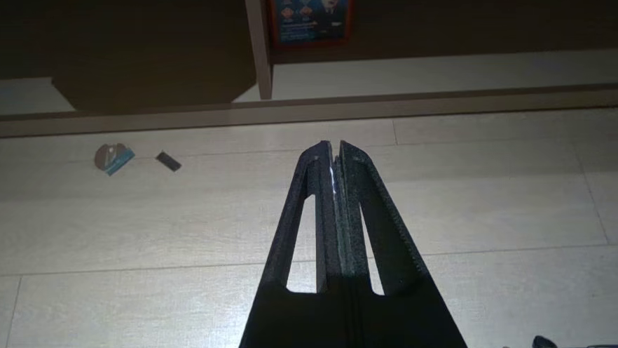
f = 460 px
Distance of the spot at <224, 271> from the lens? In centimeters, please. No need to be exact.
~70 centimeters.

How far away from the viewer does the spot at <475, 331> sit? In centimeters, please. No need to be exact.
~67 centimeters.

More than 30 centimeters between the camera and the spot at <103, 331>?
Yes.

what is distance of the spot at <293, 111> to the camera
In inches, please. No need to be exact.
~31 inches.

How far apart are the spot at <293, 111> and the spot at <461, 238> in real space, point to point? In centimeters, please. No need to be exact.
~34 centimeters.

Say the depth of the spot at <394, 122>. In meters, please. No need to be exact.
~0.82 meters.

